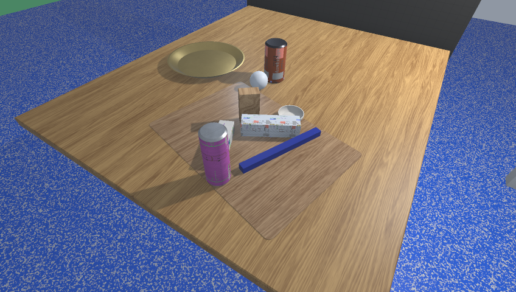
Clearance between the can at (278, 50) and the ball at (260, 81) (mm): 18
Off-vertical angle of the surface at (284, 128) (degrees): 2
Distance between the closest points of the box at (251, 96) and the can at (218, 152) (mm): 155
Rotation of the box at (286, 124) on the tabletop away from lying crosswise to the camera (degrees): 1
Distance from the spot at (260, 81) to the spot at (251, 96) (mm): 160
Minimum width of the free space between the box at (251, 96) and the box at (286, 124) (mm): 5
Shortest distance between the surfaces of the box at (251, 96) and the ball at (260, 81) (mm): 114
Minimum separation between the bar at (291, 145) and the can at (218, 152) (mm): 23
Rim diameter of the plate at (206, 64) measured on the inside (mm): 252
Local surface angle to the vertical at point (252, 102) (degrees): 0
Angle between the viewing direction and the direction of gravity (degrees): 46
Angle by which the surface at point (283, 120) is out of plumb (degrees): 90
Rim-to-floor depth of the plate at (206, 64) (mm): 19
